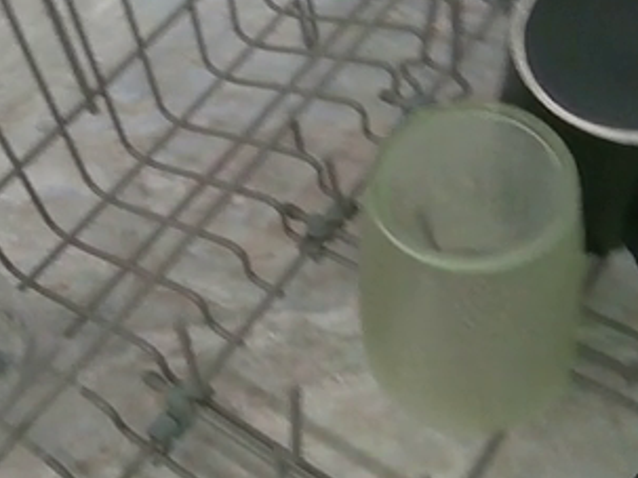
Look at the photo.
If the arm on the image's right takes whichever of the two is further right, which does it take, the light-green tumbler or the black mug?
[A] the black mug
[B] the light-green tumbler
A

If you number the objects in this photo along a horizontal line so that the light-green tumbler gets a smaller number than the black mug, do you start counting from the left or right?
[A] right
[B] left
B

